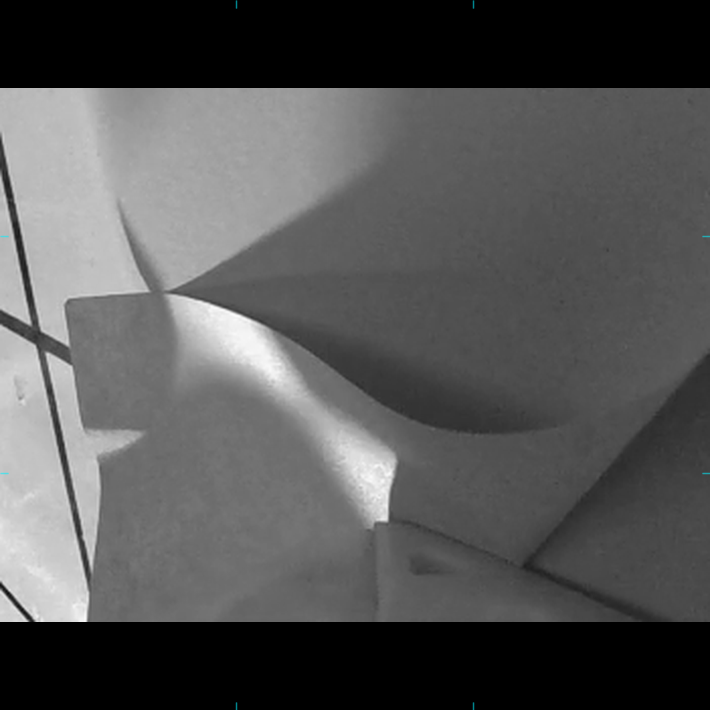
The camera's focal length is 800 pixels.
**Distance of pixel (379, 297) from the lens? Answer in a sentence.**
Its depth is about 3.2 in.

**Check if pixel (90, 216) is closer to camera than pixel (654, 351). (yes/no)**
no

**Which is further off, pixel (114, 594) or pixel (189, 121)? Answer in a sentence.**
Pixel (114, 594), it's more distant.

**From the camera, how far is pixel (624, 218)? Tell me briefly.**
2.4 in.

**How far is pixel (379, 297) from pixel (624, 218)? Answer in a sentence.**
It comes to 1.1 in.

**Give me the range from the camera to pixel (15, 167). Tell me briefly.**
Estimated at 5.6 in.

